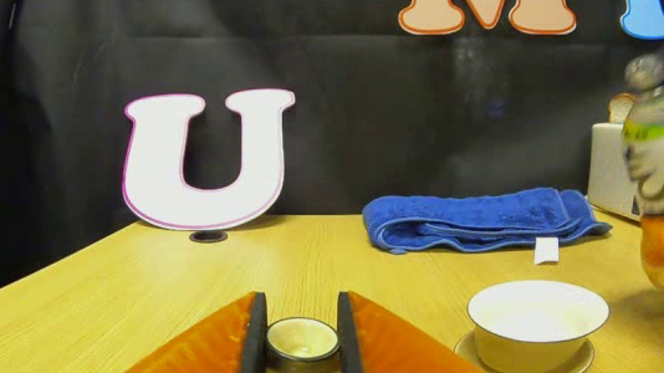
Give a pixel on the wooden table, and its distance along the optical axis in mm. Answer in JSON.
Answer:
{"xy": [106, 299], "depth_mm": 304}

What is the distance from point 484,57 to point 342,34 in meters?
0.250

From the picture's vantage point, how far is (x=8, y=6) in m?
0.419

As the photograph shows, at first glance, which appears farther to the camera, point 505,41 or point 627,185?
point 505,41

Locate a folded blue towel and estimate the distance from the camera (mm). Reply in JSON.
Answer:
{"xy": [481, 219], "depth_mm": 517}

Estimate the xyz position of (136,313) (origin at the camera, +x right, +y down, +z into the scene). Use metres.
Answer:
(-0.157, 0.127, 0.289)

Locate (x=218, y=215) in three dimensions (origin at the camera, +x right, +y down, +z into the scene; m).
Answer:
(-0.163, 0.052, 0.562)

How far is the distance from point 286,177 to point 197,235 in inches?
8.14

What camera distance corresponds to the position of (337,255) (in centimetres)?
47.8

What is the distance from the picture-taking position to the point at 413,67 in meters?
0.625

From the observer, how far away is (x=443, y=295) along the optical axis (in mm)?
353

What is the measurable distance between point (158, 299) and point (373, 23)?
56.0 centimetres

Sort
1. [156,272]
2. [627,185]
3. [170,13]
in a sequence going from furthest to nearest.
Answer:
[170,13] > [627,185] > [156,272]

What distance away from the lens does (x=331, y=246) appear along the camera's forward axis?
51.3cm

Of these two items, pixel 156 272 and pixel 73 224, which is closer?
pixel 156 272

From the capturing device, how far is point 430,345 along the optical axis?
4.19 inches

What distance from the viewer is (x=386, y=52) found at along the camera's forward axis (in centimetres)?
62.1

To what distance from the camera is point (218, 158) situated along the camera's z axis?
2.204 feet

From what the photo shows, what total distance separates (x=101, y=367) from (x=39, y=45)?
58.3 cm

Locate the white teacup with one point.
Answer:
(536,322)
